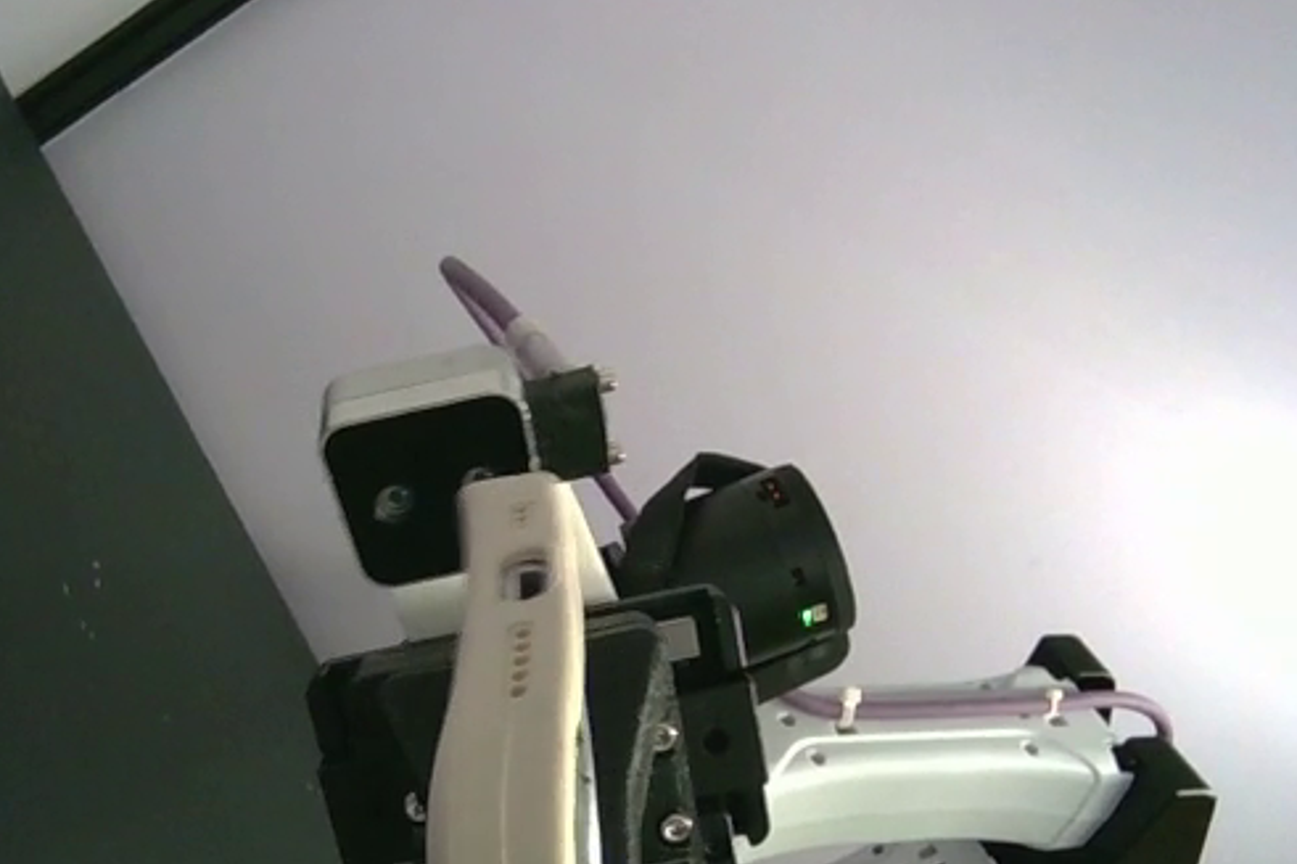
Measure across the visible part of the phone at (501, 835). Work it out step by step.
Actual span ~ 1.1 cm
Endpoints: (429, 838), (574, 833)
Apparent span = sqrt((574 - 429)**2 + (838 - 833)**2) = 145 px
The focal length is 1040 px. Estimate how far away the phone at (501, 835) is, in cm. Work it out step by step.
Depth = focal length * actual span / apparent span = 1040 * 1.1 / 145 = 7.9 cm
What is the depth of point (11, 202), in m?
0.703
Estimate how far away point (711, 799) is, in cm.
24.4
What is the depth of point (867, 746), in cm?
38.4
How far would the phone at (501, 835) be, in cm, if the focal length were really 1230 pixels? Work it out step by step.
Depth = focal length * actual span / apparent span = 1230 * 1.1 / 145 = 9.3 cm
